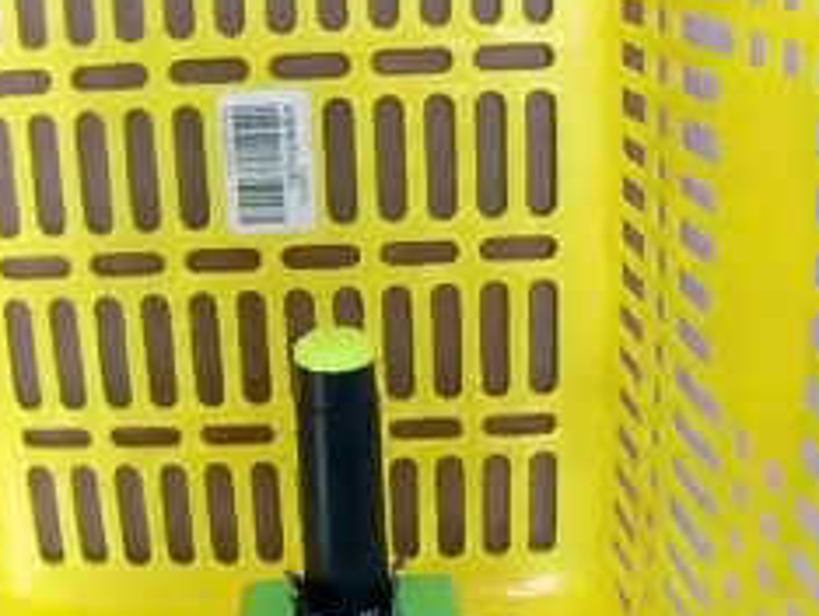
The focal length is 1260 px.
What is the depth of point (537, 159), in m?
0.349
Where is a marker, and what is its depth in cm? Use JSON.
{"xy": [348, 603], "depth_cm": 13.5}
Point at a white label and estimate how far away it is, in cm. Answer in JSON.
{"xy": [260, 124], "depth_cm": 34.2}
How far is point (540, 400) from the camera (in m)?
0.368
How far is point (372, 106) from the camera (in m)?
0.340
